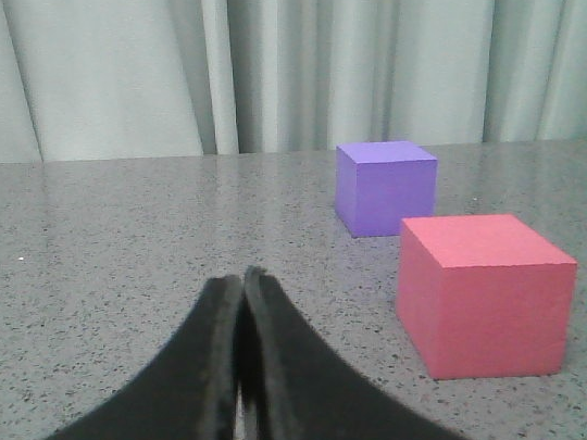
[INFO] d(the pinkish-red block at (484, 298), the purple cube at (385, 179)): 16.6 centimeters
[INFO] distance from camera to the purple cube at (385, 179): 39.4 centimeters
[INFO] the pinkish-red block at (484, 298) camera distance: 23.7 centimeters
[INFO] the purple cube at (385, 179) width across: 7.9 centimeters
